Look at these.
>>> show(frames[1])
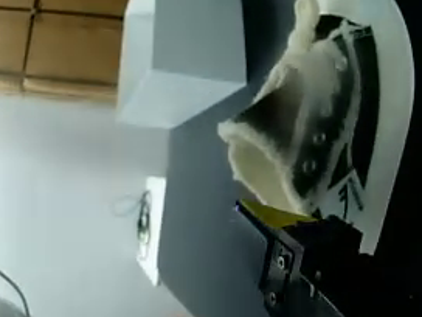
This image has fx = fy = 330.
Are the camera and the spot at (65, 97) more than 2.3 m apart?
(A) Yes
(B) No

B

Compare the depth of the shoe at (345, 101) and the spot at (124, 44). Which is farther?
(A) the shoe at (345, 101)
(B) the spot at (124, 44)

B

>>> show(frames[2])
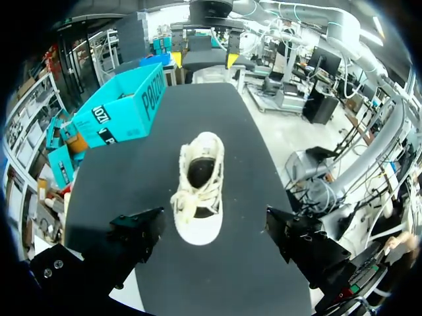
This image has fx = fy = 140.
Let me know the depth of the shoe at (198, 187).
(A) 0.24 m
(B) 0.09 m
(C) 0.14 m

A

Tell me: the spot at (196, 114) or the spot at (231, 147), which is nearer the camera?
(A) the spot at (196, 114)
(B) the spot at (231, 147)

B

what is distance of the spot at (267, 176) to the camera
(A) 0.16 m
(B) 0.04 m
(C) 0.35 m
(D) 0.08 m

C

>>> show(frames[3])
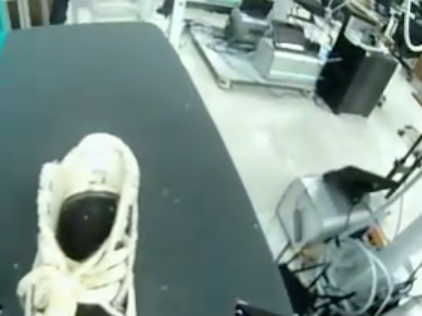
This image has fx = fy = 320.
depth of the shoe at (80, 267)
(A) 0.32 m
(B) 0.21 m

B

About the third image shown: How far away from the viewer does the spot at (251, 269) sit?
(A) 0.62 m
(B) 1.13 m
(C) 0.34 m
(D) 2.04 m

C

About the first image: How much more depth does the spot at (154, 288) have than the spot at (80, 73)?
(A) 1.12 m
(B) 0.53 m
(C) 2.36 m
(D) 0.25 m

D

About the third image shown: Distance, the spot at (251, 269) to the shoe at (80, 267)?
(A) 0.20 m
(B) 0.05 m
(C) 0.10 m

A

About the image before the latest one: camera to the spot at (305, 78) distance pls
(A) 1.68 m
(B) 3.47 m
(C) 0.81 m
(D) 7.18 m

A

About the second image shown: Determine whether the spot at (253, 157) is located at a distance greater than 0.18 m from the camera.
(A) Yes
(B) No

A

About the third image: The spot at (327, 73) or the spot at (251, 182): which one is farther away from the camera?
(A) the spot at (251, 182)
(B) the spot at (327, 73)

B

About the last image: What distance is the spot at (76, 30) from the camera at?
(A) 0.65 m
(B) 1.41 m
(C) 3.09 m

A

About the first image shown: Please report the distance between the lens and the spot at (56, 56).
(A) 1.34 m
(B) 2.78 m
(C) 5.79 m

A

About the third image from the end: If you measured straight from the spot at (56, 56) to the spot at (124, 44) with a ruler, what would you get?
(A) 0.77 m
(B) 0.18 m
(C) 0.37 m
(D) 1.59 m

A

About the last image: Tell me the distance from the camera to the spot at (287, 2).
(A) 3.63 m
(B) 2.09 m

B

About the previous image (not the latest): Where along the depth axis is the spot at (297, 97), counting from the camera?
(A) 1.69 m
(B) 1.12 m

A

